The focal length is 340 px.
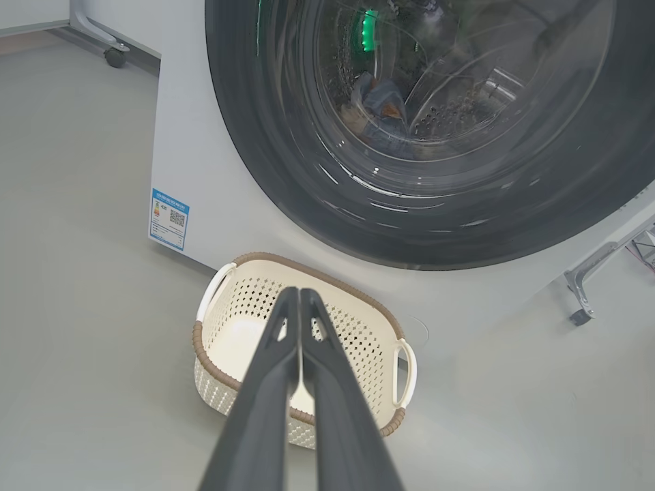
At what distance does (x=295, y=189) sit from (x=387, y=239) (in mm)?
123

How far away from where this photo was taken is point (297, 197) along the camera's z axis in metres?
0.396

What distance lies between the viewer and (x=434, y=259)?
0.394 metres

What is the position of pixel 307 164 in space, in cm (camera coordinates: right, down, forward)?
(-2.2, -9.1, 37.6)

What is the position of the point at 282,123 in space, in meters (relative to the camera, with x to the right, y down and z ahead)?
(-0.047, -0.129, 0.347)

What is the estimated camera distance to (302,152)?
14.50 inches

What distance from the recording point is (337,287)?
48.1 centimetres

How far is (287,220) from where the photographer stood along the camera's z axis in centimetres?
43.9

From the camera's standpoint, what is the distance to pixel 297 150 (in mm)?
367

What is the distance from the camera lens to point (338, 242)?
0.417m

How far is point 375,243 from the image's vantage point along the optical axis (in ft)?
1.332

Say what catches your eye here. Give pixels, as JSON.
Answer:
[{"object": "clothes", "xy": [385, 102]}]
